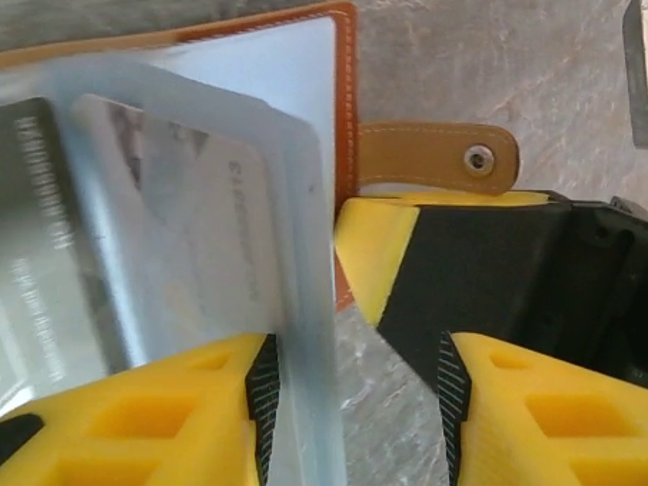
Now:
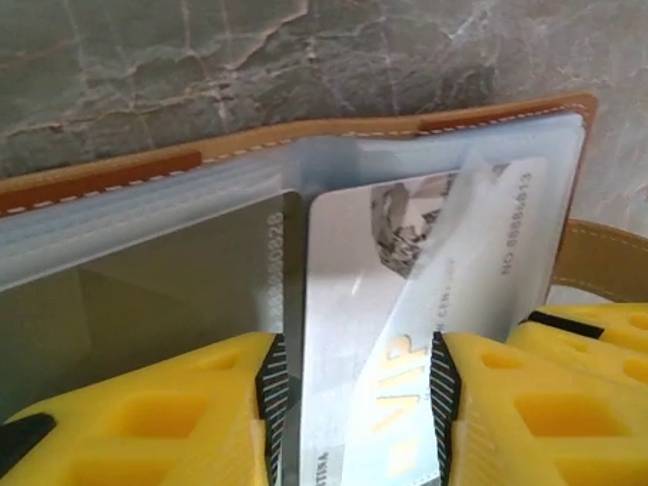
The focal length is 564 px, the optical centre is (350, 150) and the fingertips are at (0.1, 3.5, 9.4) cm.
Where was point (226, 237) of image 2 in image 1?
out of view
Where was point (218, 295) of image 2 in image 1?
out of view
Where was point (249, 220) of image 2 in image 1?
out of view
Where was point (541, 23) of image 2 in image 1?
out of view
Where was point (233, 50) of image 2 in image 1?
out of view
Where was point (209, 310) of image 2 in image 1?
out of view
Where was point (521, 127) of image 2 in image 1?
[276, 32]
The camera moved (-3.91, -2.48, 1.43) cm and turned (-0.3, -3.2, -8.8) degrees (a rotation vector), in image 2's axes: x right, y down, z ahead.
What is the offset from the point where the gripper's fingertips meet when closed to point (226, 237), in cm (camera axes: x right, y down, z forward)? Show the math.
In image 1: out of view, so can't triangulate
Depth by eye ≈ 8.3 cm
Right of the camera = (x - centre x) × depth / focal length = (226 - 350) × 8.3 / 564 = -1.8 cm
Down from the camera = (y - centre y) × depth / focal length = (237 - 150) × 8.3 / 564 = 1.3 cm
From the fingertips = (right, down, depth) - fingertips = (-1.8, 1.3, 8.3) - (0.1, 3.5, 9.4) = (-1.9, -2.2, -1.1) cm
Between the fingers? no
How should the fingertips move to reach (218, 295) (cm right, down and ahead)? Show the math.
In image 1: out of view, so can't triangulate
Depth by eye ≈ 8.5 cm
Right of the camera = (x - centre x) × depth / focal length = (218 - 350) × 8.5 / 564 = -2.0 cm
Down from the camera = (y - centre y) × depth / focal length = (295 - 150) × 8.5 / 564 = 2.2 cm
From the fingertips = (right, down, depth) - fingertips = (-2.0, 2.2, 8.5) - (0.1, 3.5, 9.4) = (-2.1, -1.3, -0.9) cm
Between the fingers? maybe
